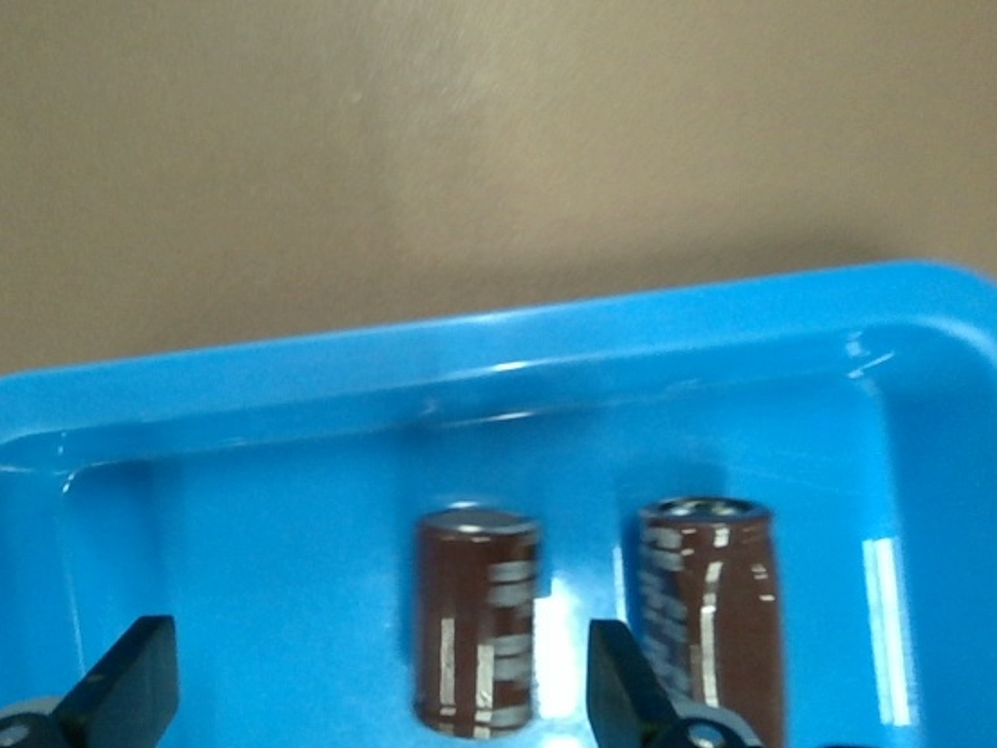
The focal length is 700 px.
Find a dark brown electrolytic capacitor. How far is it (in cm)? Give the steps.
Position in the image: (475, 552)
Edge pixels: (417, 622), (531, 624)
Size in the image = sqrt((531 - 417)^2 + (624 - 622)^2) = 114 px
True size ≈ 2.5 cm
Depth = focal length * true size / size in the image = 700 * 2.5 / 114 = 15.4 cm
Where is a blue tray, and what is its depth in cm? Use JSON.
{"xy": [237, 489], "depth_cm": 17.8}
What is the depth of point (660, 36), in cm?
18.0
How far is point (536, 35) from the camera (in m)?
0.179
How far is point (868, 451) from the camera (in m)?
0.181
